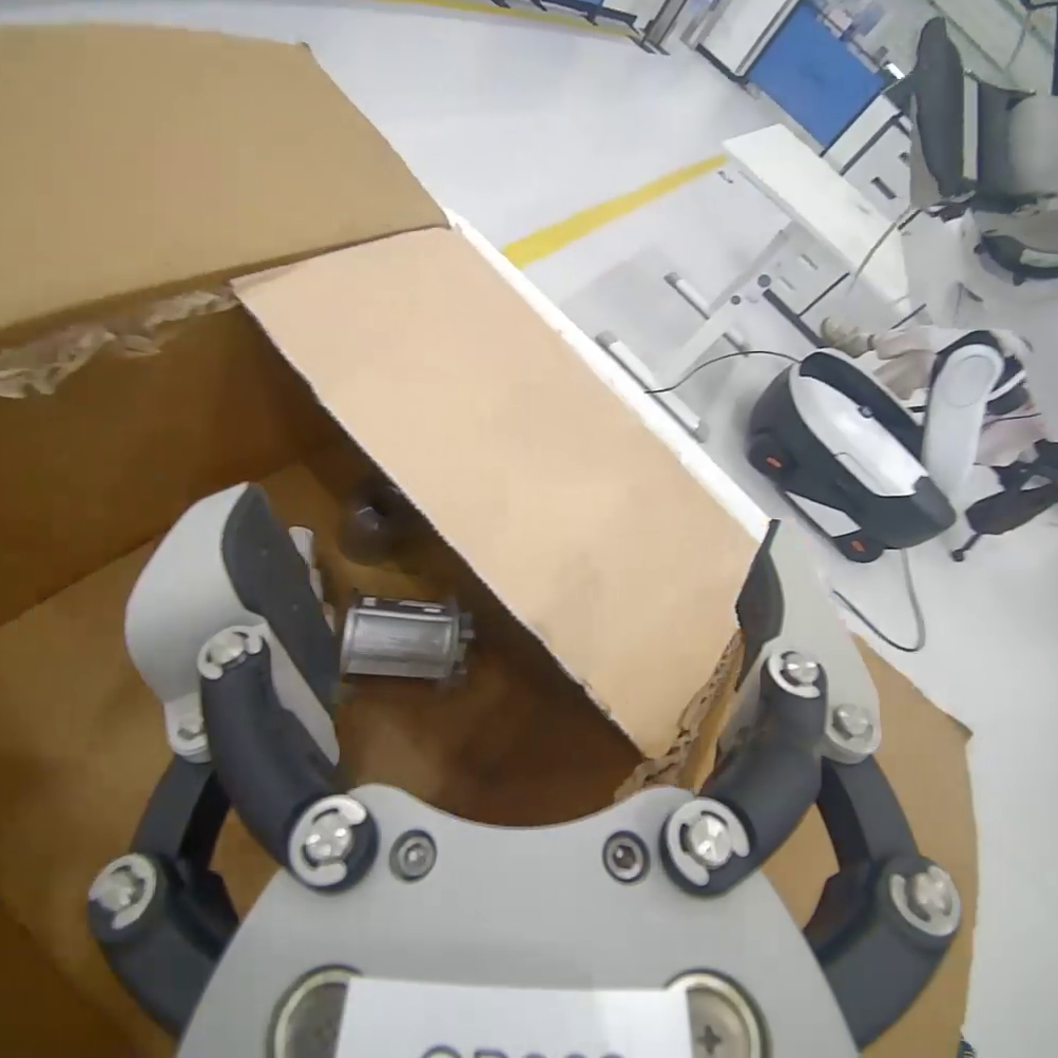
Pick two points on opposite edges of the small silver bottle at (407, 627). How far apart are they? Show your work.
Physical size ≈ 3.9 cm
Edge pixels: (404, 677), (409, 600)
Size in pixels = √((409 - 404)² + (677 - 600)²) = 77 px
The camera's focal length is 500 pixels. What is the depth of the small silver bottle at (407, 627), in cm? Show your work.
Depth = focal length × physical size / size in pixels = 500 × 3.9 / 77 = 25.3 cm
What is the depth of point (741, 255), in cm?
271.9
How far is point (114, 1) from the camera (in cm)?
138.6
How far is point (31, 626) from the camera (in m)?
0.217
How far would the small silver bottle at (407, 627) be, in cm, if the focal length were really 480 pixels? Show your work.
Depth = focal length × physical size / size in pixels = 480 × 3.9 / 77 = 24.3 cm
